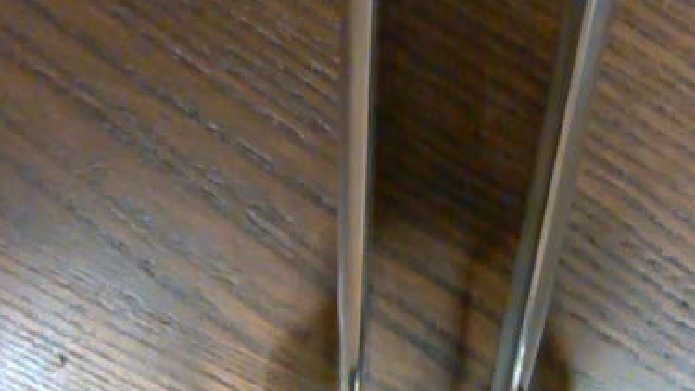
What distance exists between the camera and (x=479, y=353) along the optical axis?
97 millimetres

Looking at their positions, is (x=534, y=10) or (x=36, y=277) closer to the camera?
(x=534, y=10)

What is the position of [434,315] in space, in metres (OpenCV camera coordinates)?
(0.014, 0.020, 0.097)

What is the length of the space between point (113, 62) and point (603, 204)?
7.9 cm

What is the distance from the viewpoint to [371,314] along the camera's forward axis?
0.10 m

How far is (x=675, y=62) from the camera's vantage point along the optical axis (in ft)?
0.27

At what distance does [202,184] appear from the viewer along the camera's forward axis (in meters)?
0.10

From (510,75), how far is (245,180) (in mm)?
44

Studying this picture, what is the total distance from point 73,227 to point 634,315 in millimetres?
94

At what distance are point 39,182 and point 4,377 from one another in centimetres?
3.9

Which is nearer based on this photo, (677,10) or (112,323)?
(677,10)

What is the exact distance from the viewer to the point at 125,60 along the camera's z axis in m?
0.10

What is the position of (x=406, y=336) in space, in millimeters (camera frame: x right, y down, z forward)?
(10, 23, 98)

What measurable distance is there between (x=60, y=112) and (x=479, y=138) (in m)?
0.07

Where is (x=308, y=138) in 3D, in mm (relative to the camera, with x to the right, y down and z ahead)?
(-6, -9, 95)

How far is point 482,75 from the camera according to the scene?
8.8 cm

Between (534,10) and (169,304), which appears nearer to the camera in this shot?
(534,10)

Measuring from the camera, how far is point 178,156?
10.0cm

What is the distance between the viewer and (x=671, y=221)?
8.7 centimetres

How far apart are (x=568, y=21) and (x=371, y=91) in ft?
0.10

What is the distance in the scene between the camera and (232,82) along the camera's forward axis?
95 mm
